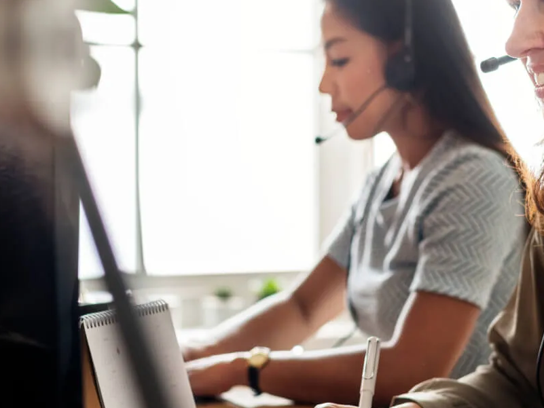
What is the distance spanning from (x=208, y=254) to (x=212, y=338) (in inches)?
39.8

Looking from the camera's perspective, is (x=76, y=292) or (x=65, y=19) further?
(x=76, y=292)

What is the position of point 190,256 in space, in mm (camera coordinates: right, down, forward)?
(-242, 158, 2988)

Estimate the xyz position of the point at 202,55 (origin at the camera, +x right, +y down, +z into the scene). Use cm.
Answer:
(-20, -43, 292)

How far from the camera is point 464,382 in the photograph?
4.25 feet

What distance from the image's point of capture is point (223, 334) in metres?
2.01

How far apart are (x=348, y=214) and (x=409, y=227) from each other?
0.34m

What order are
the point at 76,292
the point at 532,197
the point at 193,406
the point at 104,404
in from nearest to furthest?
the point at 76,292 → the point at 104,404 → the point at 193,406 → the point at 532,197

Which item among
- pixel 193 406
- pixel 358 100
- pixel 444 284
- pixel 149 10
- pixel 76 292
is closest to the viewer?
pixel 76 292

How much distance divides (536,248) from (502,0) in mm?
1592

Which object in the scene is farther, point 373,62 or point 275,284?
point 275,284

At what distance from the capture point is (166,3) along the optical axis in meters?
2.82

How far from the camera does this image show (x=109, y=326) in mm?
943

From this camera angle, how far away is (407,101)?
189 cm

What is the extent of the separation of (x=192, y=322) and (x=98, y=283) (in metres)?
2.57

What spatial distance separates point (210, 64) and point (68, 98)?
252cm

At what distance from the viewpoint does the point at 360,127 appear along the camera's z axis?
1938mm

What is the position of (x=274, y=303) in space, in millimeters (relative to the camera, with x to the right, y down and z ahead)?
(4, 211, 2109)

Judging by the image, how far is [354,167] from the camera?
3.10 meters

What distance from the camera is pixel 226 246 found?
302cm

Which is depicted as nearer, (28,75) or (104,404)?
(28,75)

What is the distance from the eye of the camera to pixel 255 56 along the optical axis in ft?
9.91

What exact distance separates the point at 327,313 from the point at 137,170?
1.36 m
